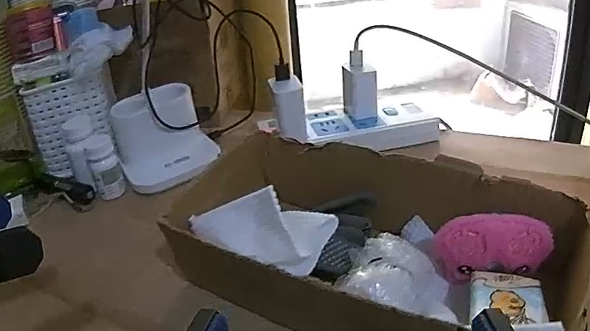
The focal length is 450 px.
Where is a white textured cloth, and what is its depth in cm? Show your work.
Pixel: (252, 228)
Endpoints: (222, 205), (322, 251)
Span in pixels = sqrt((322 - 222)**2 + (251 - 205)**2) = 110 px
True span ~ 6.9 cm
Depth = focal length * true span / span in pixels = 450 * 6.9 / 110 = 28.2 cm
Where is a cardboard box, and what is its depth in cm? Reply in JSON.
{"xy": [442, 189], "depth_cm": 30.9}
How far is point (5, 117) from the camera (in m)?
0.377
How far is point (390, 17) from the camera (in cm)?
208.4
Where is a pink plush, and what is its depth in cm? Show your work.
Pixel: (474, 241)
Endpoints: (489, 213), (497, 271)
Span in pixels = sqrt((497 - 489)**2 + (271 - 213)**2) = 59 px
True span ~ 3.6 cm
Depth = focal length * true span / span in pixels = 450 * 3.6 / 59 = 27.5 cm
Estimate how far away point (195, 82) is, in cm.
49.5
